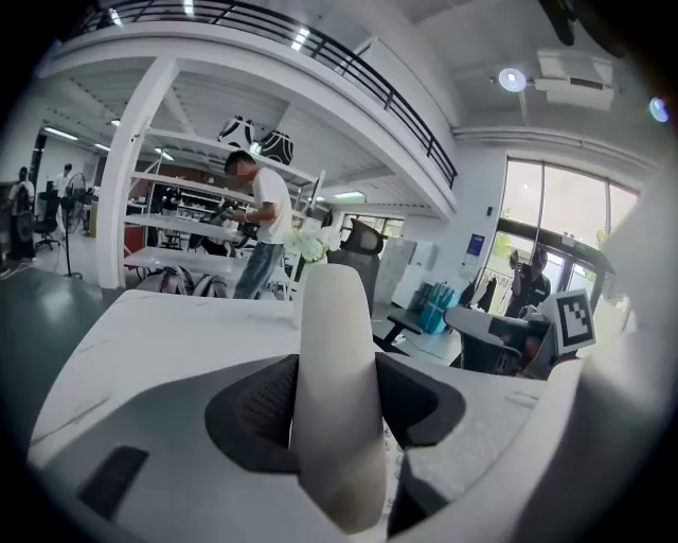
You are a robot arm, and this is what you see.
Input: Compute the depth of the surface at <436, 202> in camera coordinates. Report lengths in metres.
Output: It's roughly 2.724 metres from the lens.
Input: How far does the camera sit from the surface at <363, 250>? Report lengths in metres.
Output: The surface at <363, 250> sits about 0.941 metres away.
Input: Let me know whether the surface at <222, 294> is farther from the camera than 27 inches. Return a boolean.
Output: true
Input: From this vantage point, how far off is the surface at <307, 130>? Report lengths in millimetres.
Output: 2078 millimetres or so.
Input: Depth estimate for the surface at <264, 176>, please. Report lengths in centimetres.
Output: Estimated at 93.1 centimetres.
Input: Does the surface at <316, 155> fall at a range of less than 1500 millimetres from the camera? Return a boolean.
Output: false
